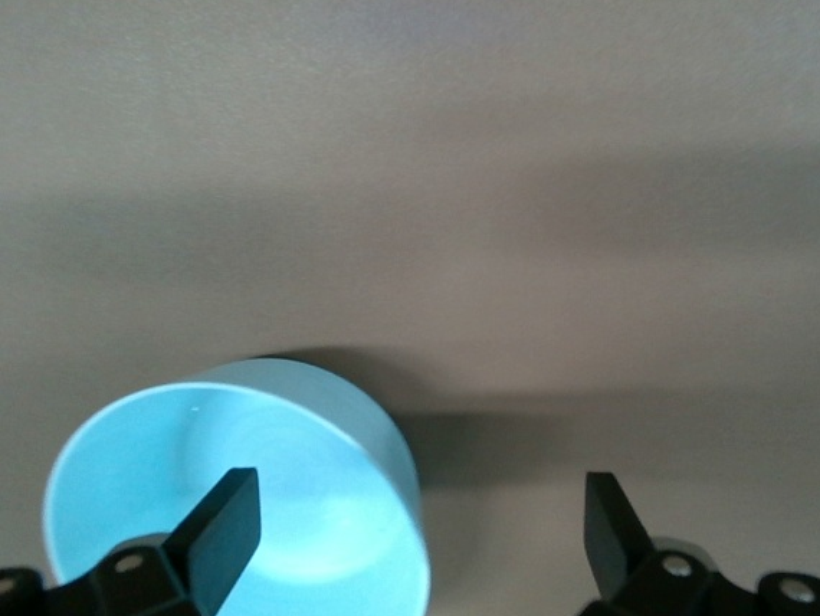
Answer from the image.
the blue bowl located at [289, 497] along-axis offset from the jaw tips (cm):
4.3
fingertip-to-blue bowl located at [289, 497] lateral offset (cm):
left: 5.5
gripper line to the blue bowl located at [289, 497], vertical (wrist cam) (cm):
down: 2.7
